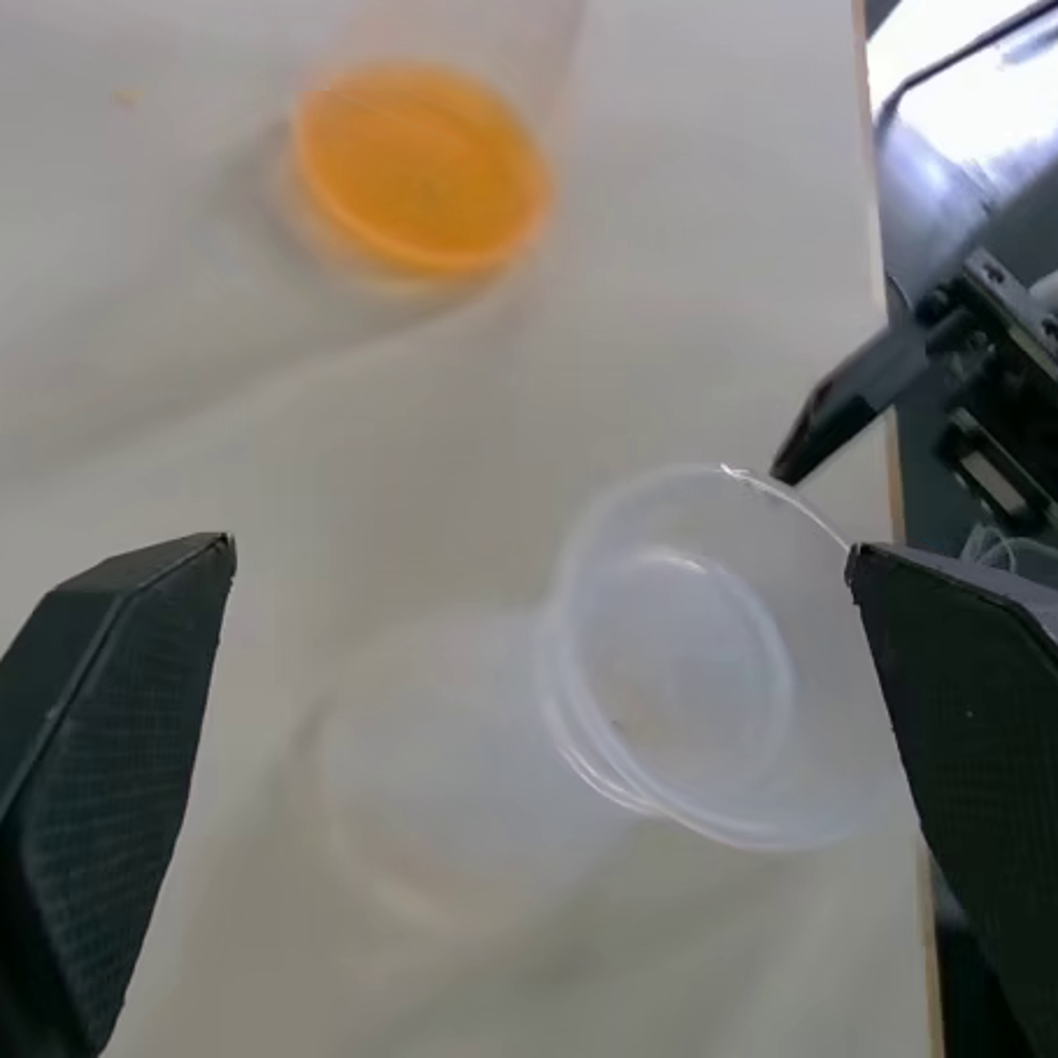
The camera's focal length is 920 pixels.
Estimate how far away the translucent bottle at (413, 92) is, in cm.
34.4
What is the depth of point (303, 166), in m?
0.316
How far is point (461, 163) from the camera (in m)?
0.339
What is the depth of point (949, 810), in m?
0.080
